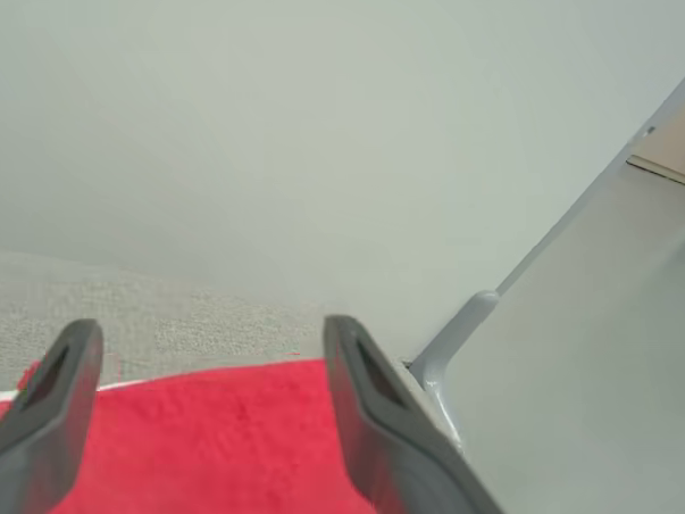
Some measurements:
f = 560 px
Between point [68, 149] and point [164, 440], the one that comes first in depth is point [164, 440].
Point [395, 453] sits 82 mm from the camera.
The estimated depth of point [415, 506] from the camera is 74 mm.
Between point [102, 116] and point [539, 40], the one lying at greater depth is point [539, 40].
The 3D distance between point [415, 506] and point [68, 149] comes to 539 mm.
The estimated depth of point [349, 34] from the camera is 553 mm.
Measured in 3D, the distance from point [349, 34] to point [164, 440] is 460 mm.
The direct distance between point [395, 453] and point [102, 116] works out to 513 mm.
